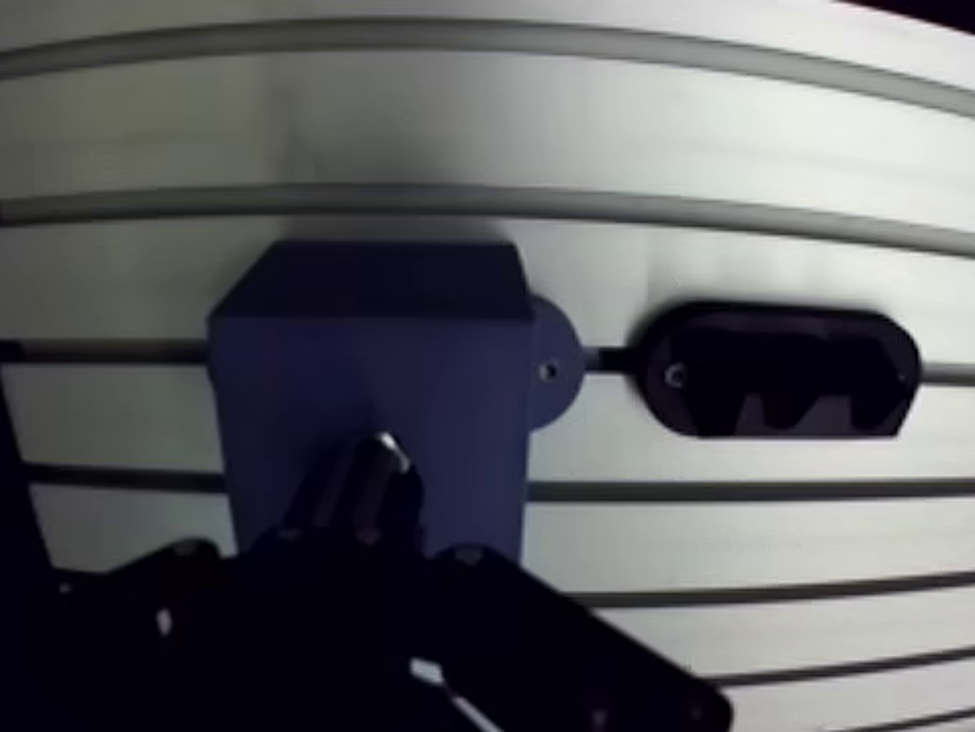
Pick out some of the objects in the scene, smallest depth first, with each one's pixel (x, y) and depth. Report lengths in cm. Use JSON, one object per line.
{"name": "blue box", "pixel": [321, 346], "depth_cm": 17.1}
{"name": "black oval plastic part", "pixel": [704, 369], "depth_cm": 24.3}

